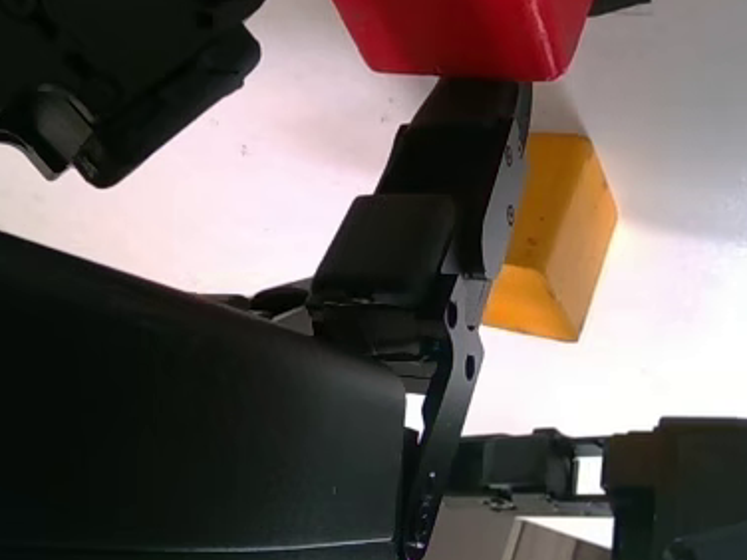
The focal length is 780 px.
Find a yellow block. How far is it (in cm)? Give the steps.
Pixel: (565, 225)
Edges: (533, 334), (583, 137)
Size in pixels = sqrt((583 - 533)^2 + (334 - 137)^2) = 203 px
Real size: about 6.6 cm
Distance = focal length * real size / size in pixels = 780 * 6.6 / 203 = 25.4 cm
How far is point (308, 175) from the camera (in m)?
0.321
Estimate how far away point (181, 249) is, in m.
0.457
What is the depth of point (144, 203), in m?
0.422
